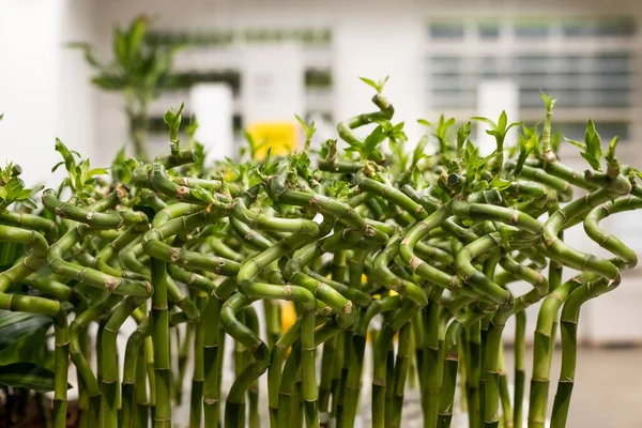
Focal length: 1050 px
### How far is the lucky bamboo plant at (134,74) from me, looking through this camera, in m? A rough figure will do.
3.8 m.

